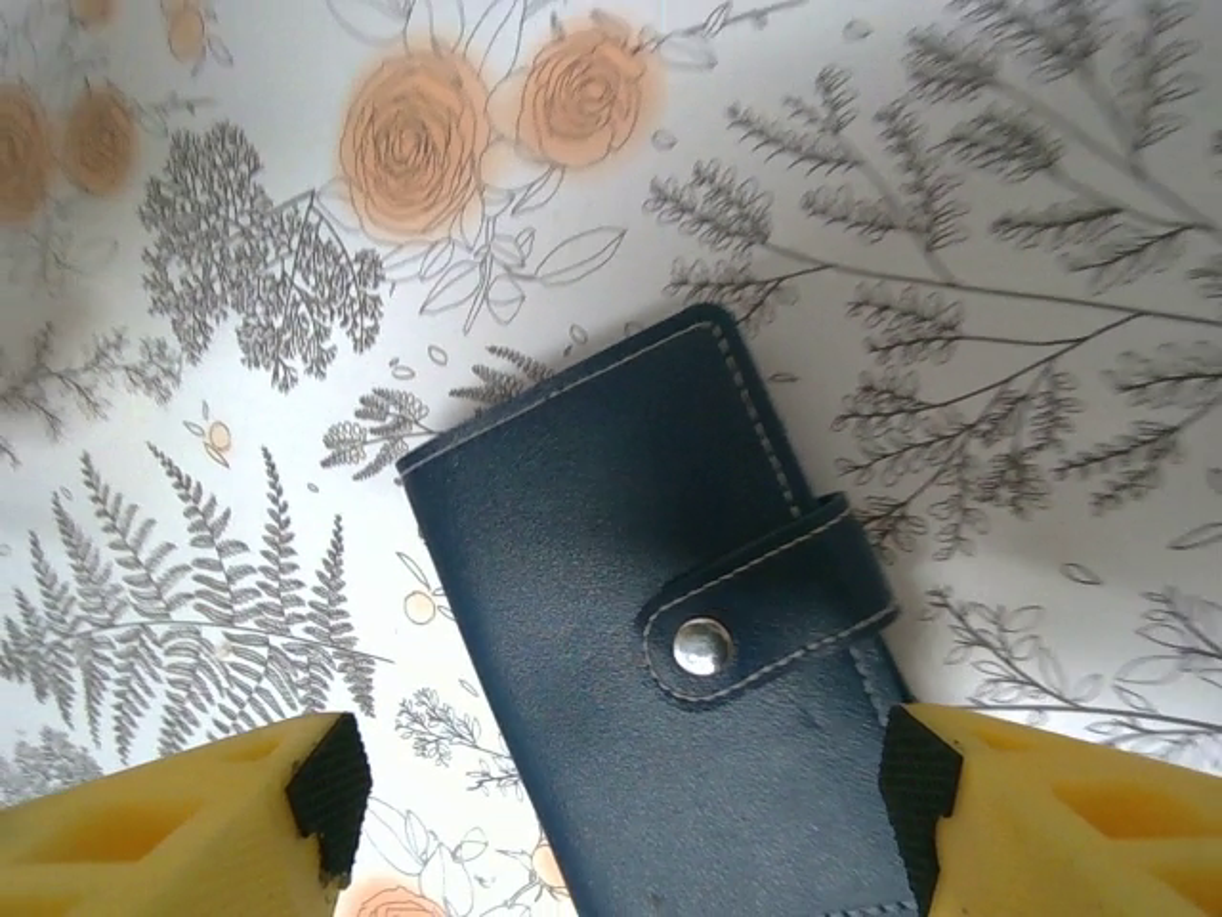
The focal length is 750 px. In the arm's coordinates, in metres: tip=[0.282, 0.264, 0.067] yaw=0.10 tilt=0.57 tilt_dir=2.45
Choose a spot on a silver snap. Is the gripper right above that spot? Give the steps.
Silver snap: pixel (701, 648)
Spot straight below the gripper: (705, 663)
Offset right in the image ≈ -0.001 m
Offset up in the image ≈ 0.002 m
Image right, in the arm's axes = (cos(yaw), sin(yaw)) = (cos(0.10), sin(0.10)) = (0.995, 0.100)
Image up, in the arm's axes = (-sin(yaw), cos(yaw)) = (-0.100, 0.995)
Move = offset right × image right + offset up × image up = -0.001 × (0.995, 0.100) + 0.002 × (-0.100, 0.995) = (-0.001, 0.002) m
Goal = tip + move = (0.282, 0.264) + (-0.001, 0.002) = (0.281, 0.266) m
Length of the move = √((-0.001)² + 0.002²) = 0.002 m
Lined up (within 0.02 m)? 0.002 < 0.02, so yes
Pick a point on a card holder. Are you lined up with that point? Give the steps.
Card holder: pixel (673, 612)
Spot straight below the gripper: (705, 663)
Offset right in the image ≈ -0.005 m
Offset up in the image ≈ 0.008 m
Image right, in the arm's axes = (cos(yaw), sin(yaw)) = (cos(0.10), sin(0.10)) = (0.995, 0.100)
Image up, in the arm's axes = (-sin(yaw), cos(yaw)) = (-0.100, 0.995)
Move = offset right × image right + offset up × image up = -0.005 × (0.995, 0.100) + 0.008 × (-0.100, 0.995) = (-0.006, 0.007) m
Goal = tip + move = (0.282, 0.264) + (-0.006, 0.007) = (0.276, 0.271) m
Length of the move = √((-0.006)² + 0.007²) = 0.009 m
Lined up (within 0.02 m)? 0.009 < 0.02, so yes
